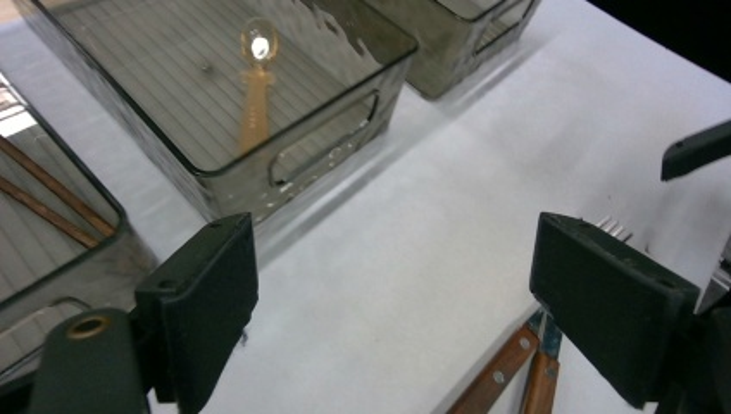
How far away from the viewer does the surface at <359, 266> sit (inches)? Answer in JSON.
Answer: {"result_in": 9.2}
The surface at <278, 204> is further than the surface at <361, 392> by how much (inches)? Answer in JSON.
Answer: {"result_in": 1.3}
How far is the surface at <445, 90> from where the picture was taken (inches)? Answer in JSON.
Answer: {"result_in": 12.2}
